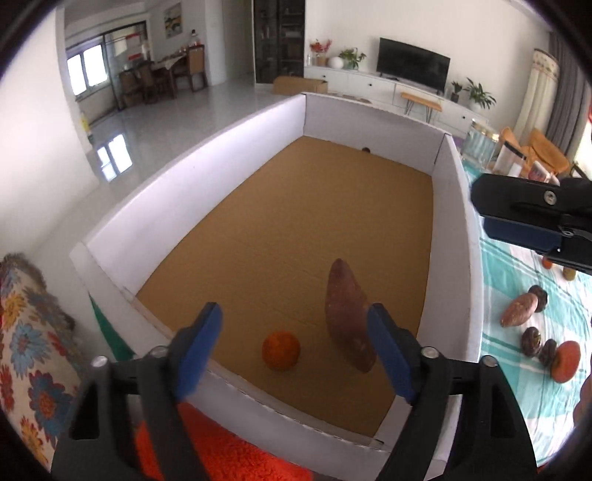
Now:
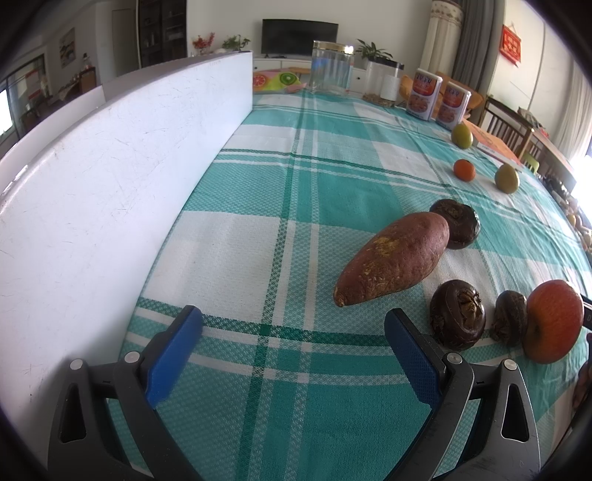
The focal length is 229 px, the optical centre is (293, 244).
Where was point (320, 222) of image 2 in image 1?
[491, 285]
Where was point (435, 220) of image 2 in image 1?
[534, 299]
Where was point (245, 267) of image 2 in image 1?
hidden
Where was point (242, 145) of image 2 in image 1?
hidden
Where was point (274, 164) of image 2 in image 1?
hidden
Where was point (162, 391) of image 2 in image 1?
on the gripper
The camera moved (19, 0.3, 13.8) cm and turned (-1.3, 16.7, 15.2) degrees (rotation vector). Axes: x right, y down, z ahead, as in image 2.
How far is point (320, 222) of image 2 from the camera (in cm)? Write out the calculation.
In image 1: (491, 285)
Lens distortion: too large to triangulate
Depth by eye ≈ 16.5 cm
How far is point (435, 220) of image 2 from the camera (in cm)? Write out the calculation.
In image 1: (534, 299)
Lens distortion: too large to triangulate
Depth by eye ≈ 12.3 cm
